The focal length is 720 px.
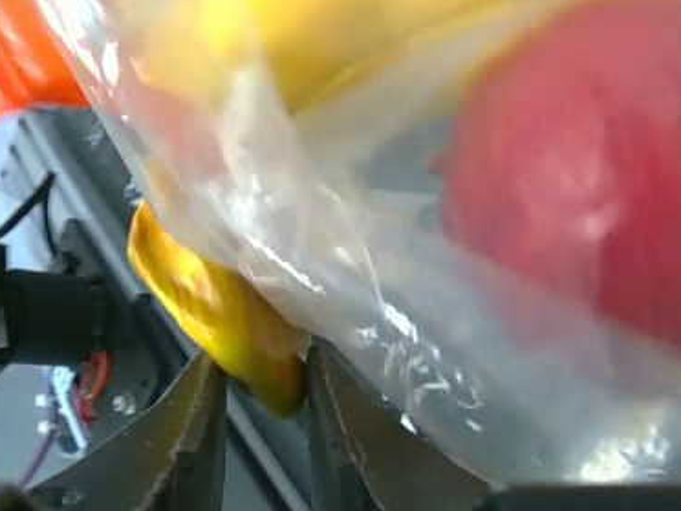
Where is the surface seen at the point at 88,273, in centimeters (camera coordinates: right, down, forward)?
(-18.2, 1.3, 50.3)

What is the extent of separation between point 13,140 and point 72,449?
359 millimetres

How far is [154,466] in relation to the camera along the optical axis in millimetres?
83

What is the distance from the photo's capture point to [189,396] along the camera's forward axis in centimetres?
10.9

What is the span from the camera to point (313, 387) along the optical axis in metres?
0.127

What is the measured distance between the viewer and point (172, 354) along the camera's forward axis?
0.423 meters

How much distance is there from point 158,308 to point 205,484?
1.147 ft

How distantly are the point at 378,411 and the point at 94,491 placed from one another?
44 mm

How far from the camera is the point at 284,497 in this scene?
0.332 meters

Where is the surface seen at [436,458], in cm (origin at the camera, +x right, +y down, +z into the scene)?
(1.1, 2.4, 8.7)

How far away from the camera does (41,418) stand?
21.44 inches

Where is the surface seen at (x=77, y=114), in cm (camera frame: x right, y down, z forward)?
(-22.3, -12.0, 59.1)

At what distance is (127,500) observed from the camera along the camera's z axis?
70 millimetres

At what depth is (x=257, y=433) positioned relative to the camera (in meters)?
0.355

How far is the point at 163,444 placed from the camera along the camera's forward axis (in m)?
0.090
